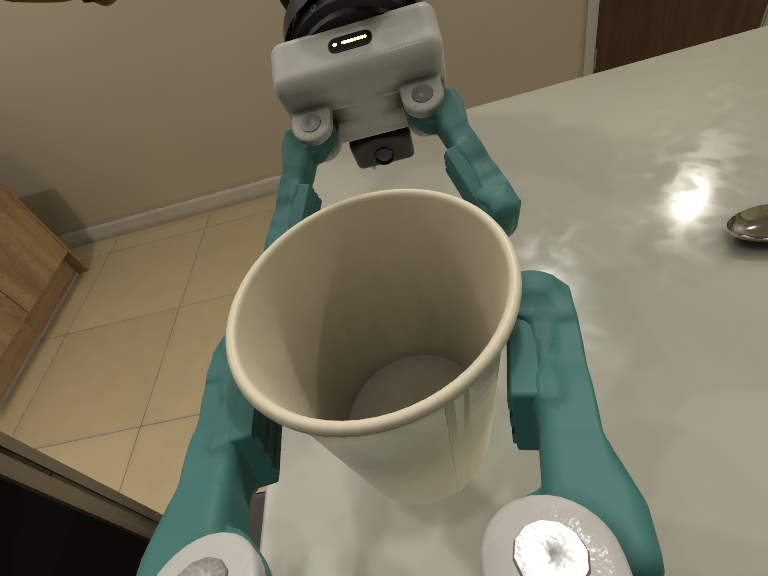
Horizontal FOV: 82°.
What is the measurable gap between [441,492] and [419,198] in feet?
0.28

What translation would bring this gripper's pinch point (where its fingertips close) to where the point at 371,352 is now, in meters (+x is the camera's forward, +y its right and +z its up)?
(0.040, -0.006, -0.011)

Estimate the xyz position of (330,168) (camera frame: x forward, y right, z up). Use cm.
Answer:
(43.6, -5.3, 11.8)

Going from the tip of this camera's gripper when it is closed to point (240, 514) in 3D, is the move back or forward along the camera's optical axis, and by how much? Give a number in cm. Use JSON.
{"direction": "back", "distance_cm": 3.8}

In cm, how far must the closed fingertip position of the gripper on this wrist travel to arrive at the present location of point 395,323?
3.6

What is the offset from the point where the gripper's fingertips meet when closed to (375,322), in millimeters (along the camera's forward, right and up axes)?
(34, -4, 0)

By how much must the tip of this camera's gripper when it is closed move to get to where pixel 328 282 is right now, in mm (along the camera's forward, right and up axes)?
(16, -19, 14)

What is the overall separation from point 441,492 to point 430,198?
0.09 metres

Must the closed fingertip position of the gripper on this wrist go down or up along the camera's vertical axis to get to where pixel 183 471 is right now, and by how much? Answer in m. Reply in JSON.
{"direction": "down", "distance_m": 0.024}

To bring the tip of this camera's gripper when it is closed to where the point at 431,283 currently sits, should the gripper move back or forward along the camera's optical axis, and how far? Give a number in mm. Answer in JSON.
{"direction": "forward", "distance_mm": 21}

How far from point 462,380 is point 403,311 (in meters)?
0.08

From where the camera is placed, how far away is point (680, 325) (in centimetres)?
23.4

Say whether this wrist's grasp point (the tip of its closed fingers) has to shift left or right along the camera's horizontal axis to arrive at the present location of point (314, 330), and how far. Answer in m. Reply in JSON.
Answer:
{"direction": "left", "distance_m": 0.023}

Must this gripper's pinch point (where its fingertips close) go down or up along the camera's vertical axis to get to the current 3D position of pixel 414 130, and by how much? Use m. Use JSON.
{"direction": "up", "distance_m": 0.083}

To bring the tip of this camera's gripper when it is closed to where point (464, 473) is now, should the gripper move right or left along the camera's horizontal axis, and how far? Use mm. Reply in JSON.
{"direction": "right", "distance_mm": 22}

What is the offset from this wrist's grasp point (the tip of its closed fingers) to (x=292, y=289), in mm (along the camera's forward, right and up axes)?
(6, -28, 12)

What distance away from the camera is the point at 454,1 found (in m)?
1.95

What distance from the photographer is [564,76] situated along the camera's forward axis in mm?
2224

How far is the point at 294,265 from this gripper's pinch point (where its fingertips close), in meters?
0.03

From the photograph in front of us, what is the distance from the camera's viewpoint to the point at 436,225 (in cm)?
12.6
